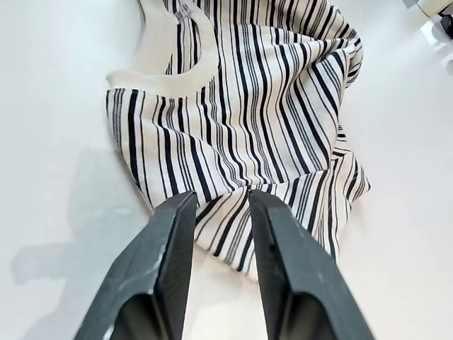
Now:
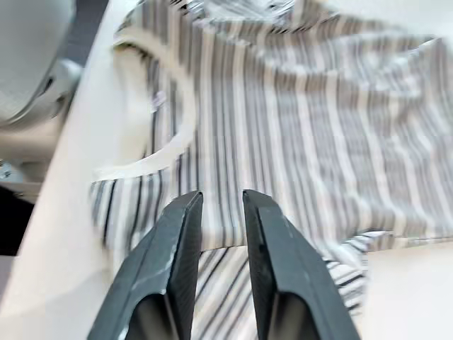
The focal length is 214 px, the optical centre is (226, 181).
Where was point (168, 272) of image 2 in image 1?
on the gripper
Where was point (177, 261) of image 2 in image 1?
on the gripper
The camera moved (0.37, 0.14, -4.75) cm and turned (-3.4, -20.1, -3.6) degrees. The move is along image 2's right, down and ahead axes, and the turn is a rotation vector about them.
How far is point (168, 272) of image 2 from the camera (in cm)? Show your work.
Match in image 1: it moves with the camera, so can't triangulate
Depth: about 5.6 cm
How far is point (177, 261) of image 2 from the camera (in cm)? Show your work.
Match in image 1: it moves with the camera, so can't triangulate
Depth: about 5.9 cm
